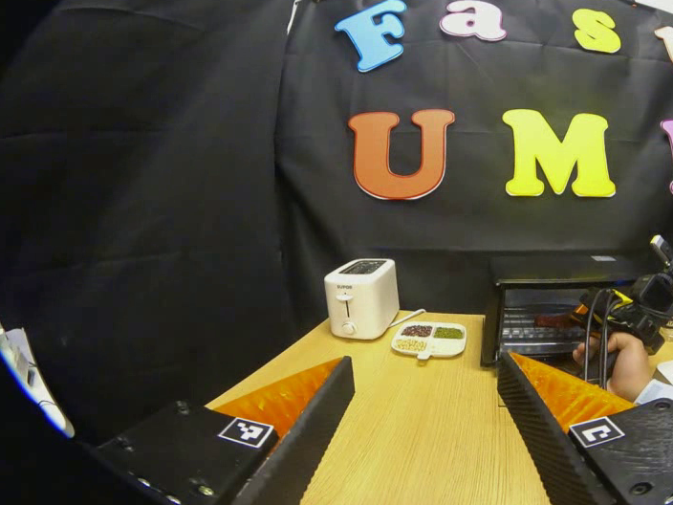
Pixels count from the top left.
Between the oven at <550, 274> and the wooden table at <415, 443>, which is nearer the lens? wooden table
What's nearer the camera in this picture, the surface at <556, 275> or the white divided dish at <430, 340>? surface at <556, 275>
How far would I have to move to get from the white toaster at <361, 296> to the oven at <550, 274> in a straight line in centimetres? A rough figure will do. 35
